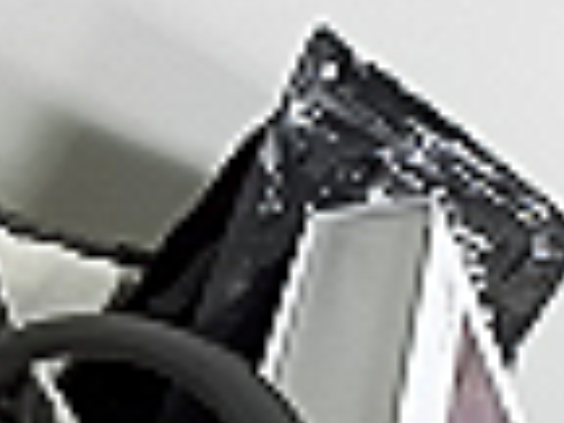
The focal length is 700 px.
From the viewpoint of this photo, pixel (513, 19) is 42.5 cm away.
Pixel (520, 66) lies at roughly 44.7 cm from the camera.
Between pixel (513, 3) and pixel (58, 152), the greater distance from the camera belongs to pixel (513, 3).
